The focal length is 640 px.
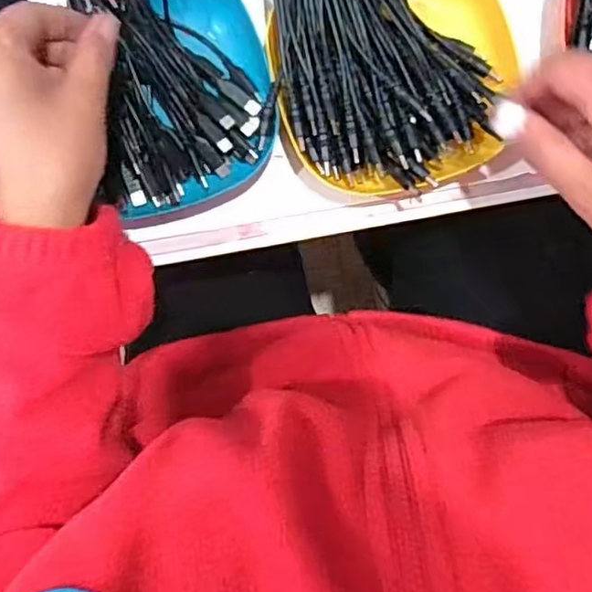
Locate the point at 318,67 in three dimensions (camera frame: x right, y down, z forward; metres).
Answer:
(0.012, -0.134, 0.361)

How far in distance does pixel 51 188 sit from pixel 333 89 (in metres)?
0.171

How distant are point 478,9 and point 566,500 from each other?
10.71 inches

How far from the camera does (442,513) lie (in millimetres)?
251

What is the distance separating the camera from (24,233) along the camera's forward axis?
283mm

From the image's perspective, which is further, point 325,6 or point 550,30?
point 550,30

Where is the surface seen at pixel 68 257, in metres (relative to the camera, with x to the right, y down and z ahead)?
(-0.106, -0.019, 0.290)

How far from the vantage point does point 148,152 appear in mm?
377

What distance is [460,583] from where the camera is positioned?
230 millimetres

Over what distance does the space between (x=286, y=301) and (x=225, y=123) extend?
0.253 meters

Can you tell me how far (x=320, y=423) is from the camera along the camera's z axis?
0.303 m

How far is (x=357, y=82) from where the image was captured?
36.3 centimetres

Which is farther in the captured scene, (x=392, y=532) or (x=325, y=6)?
(x=325, y=6)

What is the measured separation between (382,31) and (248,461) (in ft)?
0.817

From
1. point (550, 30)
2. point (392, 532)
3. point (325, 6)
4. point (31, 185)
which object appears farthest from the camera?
point (550, 30)

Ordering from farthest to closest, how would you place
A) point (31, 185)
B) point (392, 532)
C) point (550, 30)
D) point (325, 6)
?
point (550, 30)
point (325, 6)
point (31, 185)
point (392, 532)

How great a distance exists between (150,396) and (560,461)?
0.292 m

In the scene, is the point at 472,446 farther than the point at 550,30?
No

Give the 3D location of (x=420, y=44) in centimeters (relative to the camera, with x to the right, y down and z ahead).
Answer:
(7.3, -14.9, 36.8)

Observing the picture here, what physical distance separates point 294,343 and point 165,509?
194 mm

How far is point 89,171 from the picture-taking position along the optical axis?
1.001 ft

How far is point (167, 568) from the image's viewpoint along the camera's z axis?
0.795 feet

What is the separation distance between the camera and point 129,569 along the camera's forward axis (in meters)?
0.244
